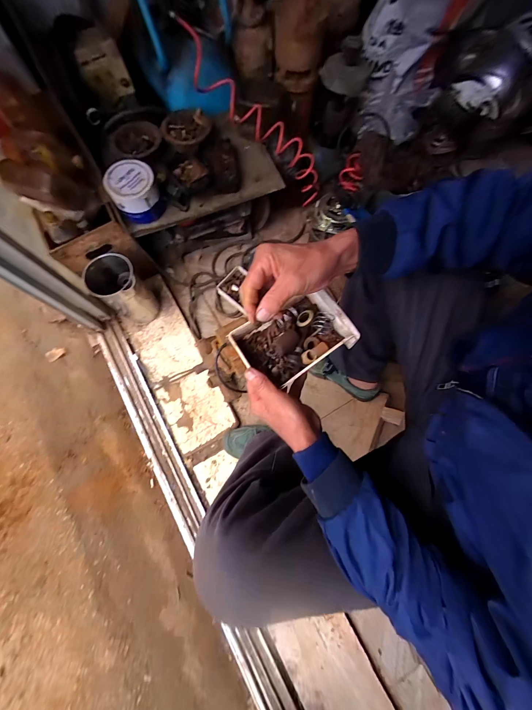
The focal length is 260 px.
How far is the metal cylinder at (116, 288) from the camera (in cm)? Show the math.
Edges: (98, 256), (146, 324)
Real size ≈ 25.8 cm
Apparent size = √((146 - 98)² + (324 - 256)²) = 83 px
Depth = focal length · real size / apparent size = 260 · 25.8 / 83 = 80.8 cm
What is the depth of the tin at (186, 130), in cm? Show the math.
Edges: (161, 127), (212, 127)
Real size ≈ 15.5 cm
Apparent size = 212 - 161 = 51 px
Depth = focal length · real size / apparent size = 260 · 15.5 / 51 = 79.0 cm
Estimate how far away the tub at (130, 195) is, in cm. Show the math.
Edges: (120, 160), (146, 224)
Real size ≈ 19.0 cm
Apparent size = √((146 - 120)² + (224 - 160)²) = 69 px
Depth = focal length · real size / apparent size = 260 · 19.0 / 69 = 71.6 cm
